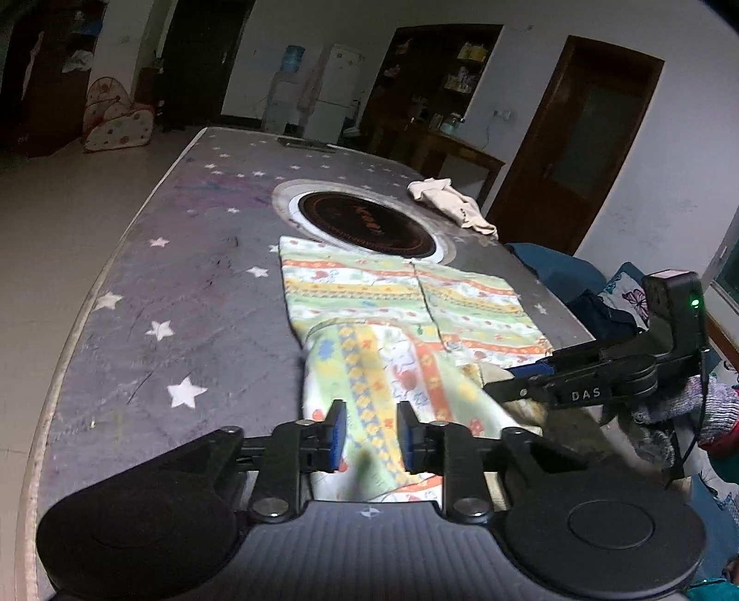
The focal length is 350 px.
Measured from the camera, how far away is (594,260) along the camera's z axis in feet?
5.668

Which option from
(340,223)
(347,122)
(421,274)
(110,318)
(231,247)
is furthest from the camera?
(347,122)

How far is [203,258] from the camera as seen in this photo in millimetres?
317

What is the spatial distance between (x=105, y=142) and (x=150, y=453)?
3320 millimetres

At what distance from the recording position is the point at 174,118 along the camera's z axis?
129.81 inches

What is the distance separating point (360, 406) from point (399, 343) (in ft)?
0.185

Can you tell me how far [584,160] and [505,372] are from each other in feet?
7.654

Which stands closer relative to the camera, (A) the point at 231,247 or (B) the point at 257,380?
(B) the point at 257,380

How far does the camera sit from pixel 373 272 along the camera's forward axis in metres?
0.395

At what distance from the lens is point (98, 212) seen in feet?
4.605

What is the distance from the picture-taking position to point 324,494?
0.170 m

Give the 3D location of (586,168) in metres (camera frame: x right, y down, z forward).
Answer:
(1.442, -1.050, 1.801)

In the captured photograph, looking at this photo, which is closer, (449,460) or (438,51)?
(449,460)

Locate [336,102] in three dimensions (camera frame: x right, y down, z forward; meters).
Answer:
(-0.444, -2.855, 3.720)

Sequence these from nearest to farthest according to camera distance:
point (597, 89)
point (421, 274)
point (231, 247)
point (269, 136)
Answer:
point (231, 247)
point (421, 274)
point (269, 136)
point (597, 89)

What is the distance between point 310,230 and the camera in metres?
0.445

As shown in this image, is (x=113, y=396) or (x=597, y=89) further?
(x=597, y=89)

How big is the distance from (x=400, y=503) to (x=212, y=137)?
93.1cm

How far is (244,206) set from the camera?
438mm

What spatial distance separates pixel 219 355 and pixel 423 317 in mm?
206

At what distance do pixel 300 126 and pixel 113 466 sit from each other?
15.523 feet

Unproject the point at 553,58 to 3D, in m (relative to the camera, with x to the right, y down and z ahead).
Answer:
(1.376, -2.024, 1.730)

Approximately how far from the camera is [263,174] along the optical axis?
0.570 metres
